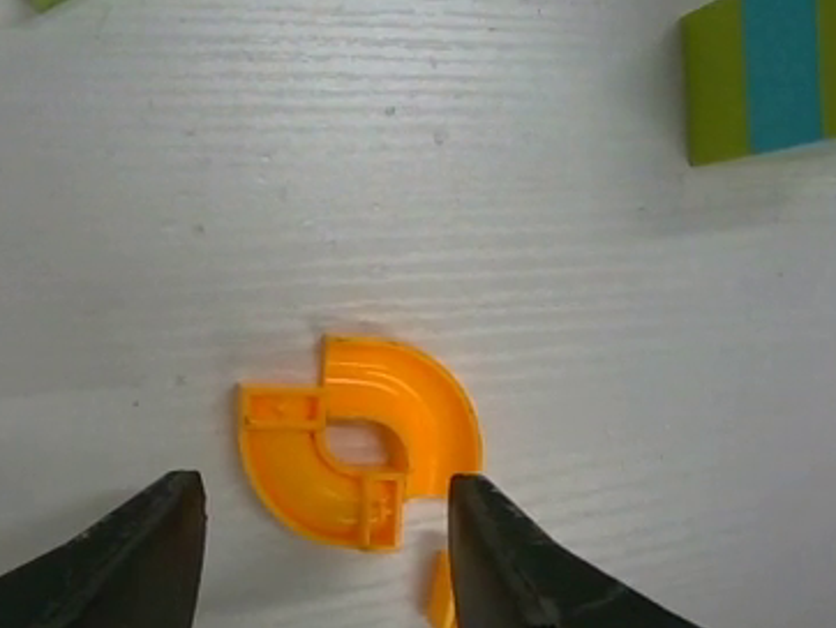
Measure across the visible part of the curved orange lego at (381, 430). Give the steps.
True size ≈ 4.4 cm
Opposite edges: (262, 498), (461, 385)
Size in pixels = √((461 - 262)² + (498 - 385)²) = 229 px
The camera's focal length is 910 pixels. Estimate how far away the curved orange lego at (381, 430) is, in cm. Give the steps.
Depth = focal length · true size / size in pixels = 910 · 4.4 / 229 = 17.5 cm
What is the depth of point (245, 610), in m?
0.179
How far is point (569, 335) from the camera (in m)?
0.190
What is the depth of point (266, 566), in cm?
17.9
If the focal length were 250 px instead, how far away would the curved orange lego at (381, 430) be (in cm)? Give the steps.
Depth = focal length · true size / size in pixels = 250 · 4.4 / 229 = 4.8 cm
